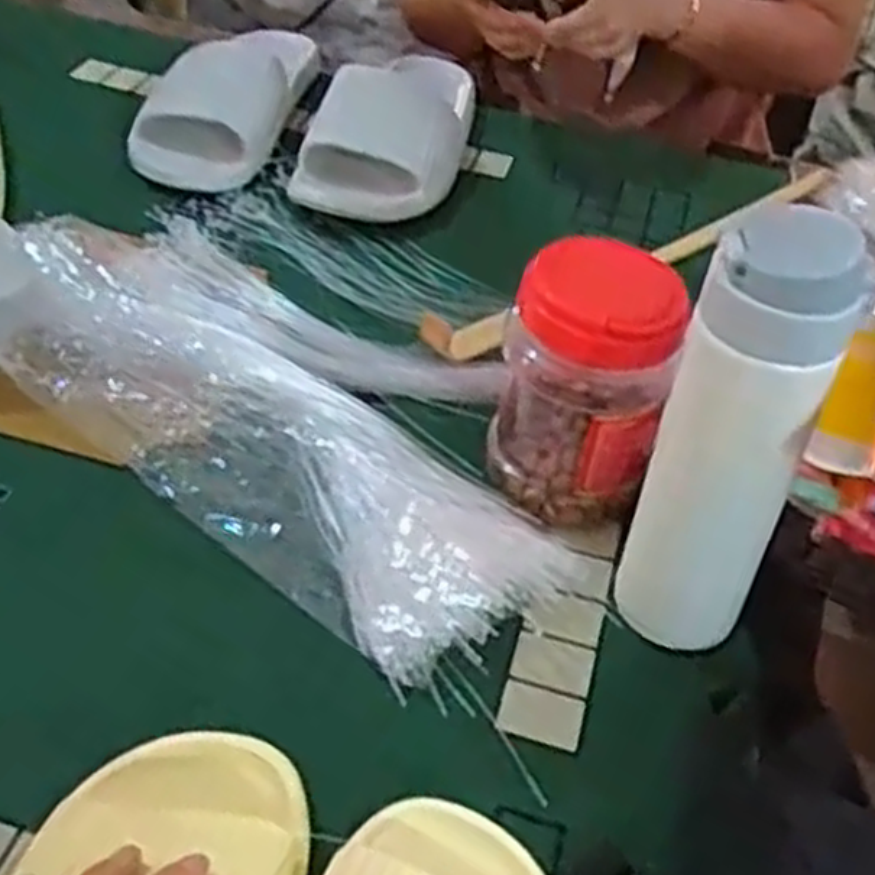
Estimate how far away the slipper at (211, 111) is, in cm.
92.7
